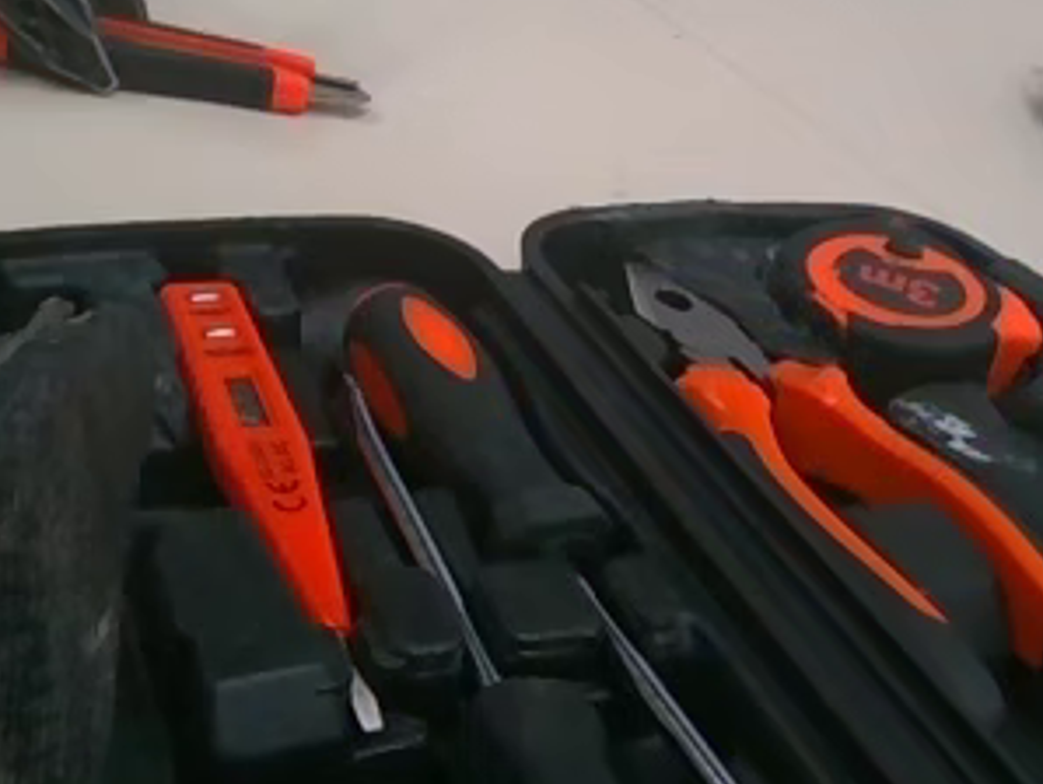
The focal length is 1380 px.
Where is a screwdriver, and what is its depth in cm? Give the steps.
Location: (239, 397)
Endpoints: (219, 477), (306, 440)
Size in pixels = sqrt((306 - 219)^2 + (477 - 440)^2) = 95 px
Real size ≈ 1.7 cm
Distance = focal length * real size / size in pixels = 1380 * 1.7 / 95 = 24.7 cm
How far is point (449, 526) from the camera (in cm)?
24.7
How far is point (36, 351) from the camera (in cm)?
7.9
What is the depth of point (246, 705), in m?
0.201
